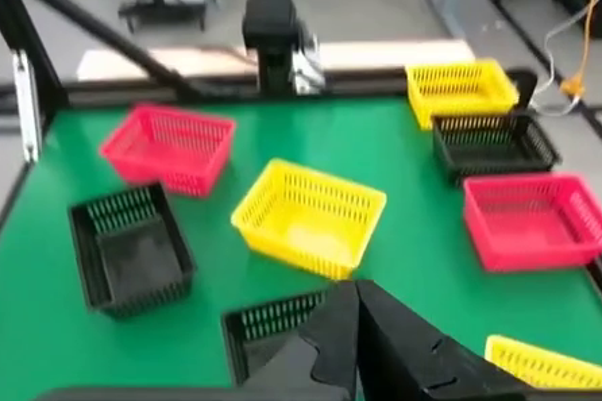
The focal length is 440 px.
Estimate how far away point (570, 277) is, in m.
0.506
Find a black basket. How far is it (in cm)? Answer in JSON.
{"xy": [137, 265], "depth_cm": 50.1}
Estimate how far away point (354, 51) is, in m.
0.802
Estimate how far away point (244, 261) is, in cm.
51.3
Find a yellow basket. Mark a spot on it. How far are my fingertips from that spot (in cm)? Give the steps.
Where the fingertips would meet: pixel (353, 297), depth ≈ 10.9 cm
Yellow basket: pixel (307, 214), depth ≈ 56.0 cm
Forward = object depth - fingertip depth = 56.0 - 10.9 = 45.1 cm
Right of the fingertips ≈ -1.6 cm
Down from the fingertips ≈ -2.9 cm
Distance = sqrt(forward^2 + right^2 + down^2) = sqrt(45.1^2 + (-1.6)^2 + (-2.9)^2) = 45.2 cm
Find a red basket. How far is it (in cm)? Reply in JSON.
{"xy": [539, 224], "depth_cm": 54.5}
